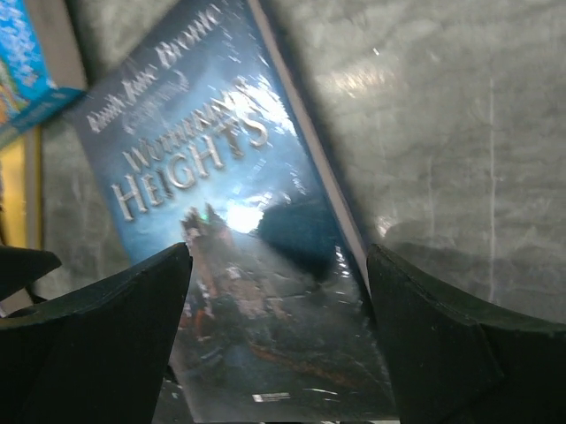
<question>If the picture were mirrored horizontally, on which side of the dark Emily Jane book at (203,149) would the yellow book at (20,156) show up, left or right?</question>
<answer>right</answer>
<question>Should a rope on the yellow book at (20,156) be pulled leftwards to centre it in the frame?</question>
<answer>no</answer>
